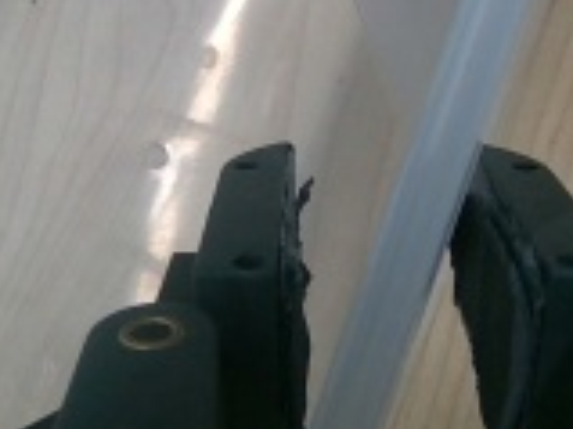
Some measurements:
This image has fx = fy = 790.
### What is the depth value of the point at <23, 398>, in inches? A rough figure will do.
7 inches

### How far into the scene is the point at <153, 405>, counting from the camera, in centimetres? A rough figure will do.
6 centimetres

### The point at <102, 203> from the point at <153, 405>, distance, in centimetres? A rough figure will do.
12 centimetres

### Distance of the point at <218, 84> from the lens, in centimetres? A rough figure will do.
18 centimetres

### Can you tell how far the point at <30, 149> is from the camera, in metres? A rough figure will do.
0.19 metres

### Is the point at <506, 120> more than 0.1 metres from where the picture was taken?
Yep

